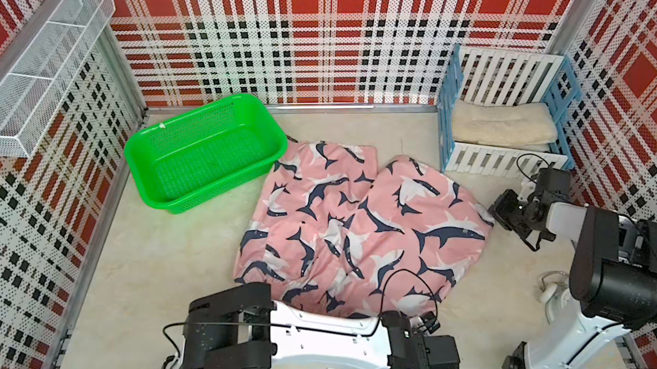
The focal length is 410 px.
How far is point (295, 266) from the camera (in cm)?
90.9
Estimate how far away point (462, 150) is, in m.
1.021
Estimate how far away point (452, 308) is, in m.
0.860
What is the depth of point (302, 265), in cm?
90.8
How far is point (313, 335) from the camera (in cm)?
47.6
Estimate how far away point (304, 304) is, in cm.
84.4
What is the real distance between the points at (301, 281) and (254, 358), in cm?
46.1
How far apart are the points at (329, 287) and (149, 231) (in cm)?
45.5
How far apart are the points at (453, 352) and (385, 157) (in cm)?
59.1
